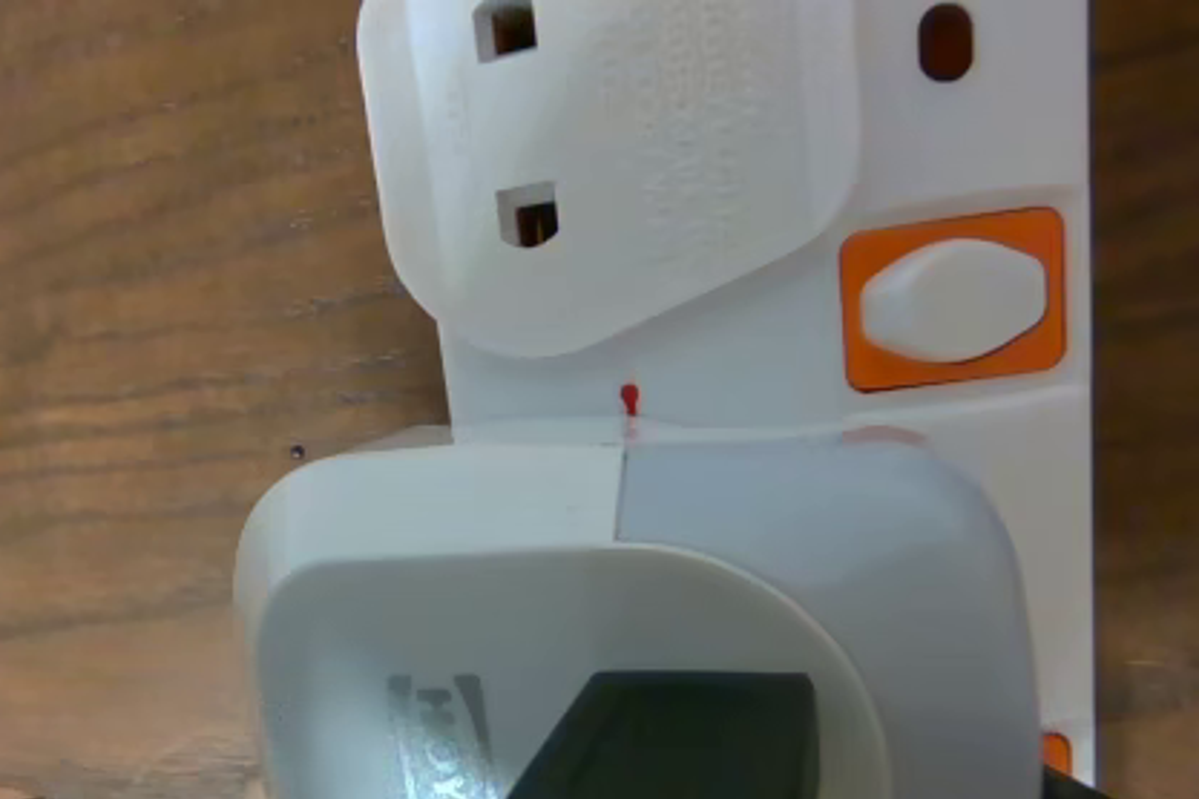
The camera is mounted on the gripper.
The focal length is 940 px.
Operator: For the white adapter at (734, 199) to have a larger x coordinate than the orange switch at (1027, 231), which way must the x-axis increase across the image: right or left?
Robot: left
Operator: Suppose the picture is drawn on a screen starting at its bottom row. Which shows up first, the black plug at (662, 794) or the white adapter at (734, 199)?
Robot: the black plug
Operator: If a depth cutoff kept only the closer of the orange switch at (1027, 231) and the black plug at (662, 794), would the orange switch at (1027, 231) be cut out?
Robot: yes
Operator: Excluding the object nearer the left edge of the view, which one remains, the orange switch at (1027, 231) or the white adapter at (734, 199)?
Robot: the orange switch
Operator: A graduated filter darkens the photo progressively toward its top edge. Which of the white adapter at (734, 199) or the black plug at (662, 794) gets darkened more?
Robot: the white adapter
